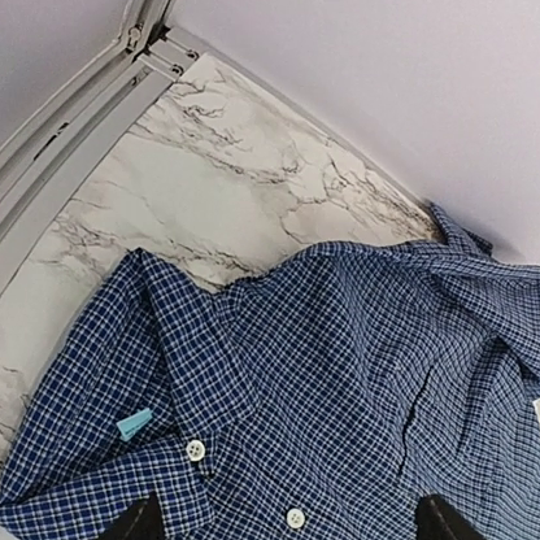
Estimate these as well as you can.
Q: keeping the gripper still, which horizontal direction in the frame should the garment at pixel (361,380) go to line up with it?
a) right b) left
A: b) left
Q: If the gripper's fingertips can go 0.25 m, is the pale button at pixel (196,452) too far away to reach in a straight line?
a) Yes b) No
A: b) No
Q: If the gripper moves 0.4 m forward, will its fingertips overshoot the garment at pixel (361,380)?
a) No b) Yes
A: b) Yes
